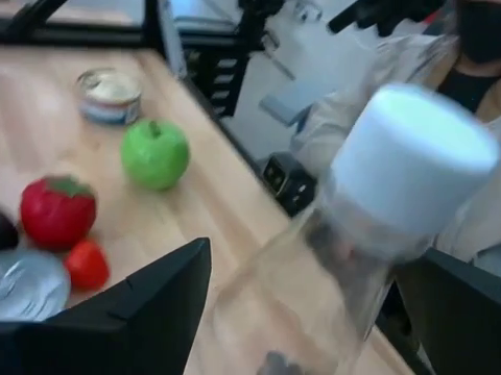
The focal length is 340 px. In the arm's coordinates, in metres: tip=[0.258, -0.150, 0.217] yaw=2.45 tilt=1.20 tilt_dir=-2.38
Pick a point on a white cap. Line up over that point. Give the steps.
White cap: pixel (412, 156)
Where the gripper would land: (305, 249)
Error right in the picture ≈ 0.004 m
Error up in the picture ≈ -0.012 m (as if seen from straight overhead; perspective puts the point's pixel above the landing spot)
Picture right, in the arm's axes = (cos(yaw), sin(yaw)) = (cos(2.45), sin(2.45)) = (-0.770, 0.638)
Picture up, in the arm's axes = (-sin(yaw), cos(yaw)) = (-0.638, -0.770)
Move = error right * picture right + error up * picture up = 0.004 * (-0.770, 0.638) + (-0.012) * (-0.638, -0.770) = (0.005, 0.012) m
Goal = tip + move = (0.258, -0.150) + (0.005, 0.012) = (0.263, -0.138) m
Distance to move = sqrt(0.005^2 + 0.012^2) = 0.013 m
Lined up already (within 0.02 m)? 0.013 < 0.02, so yes
